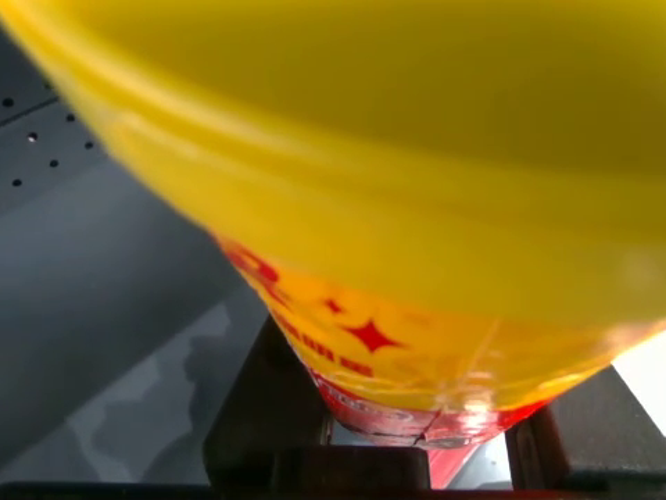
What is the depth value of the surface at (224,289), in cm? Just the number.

28.2

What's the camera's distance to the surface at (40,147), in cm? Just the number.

31.0

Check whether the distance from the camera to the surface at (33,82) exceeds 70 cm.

No

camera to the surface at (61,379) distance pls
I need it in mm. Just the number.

250

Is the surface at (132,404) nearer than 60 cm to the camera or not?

Yes

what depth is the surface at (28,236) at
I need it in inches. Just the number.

11.6

